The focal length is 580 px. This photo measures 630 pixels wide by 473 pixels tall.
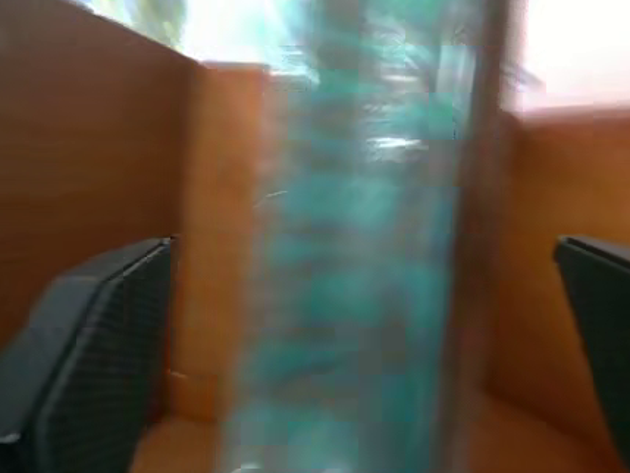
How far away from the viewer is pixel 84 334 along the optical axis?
6.9cm

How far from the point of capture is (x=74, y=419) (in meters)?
0.068

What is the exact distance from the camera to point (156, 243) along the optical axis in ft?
0.324

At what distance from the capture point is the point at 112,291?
77mm

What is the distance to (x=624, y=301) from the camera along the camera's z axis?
0.085 meters

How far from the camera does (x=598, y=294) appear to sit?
0.094 m
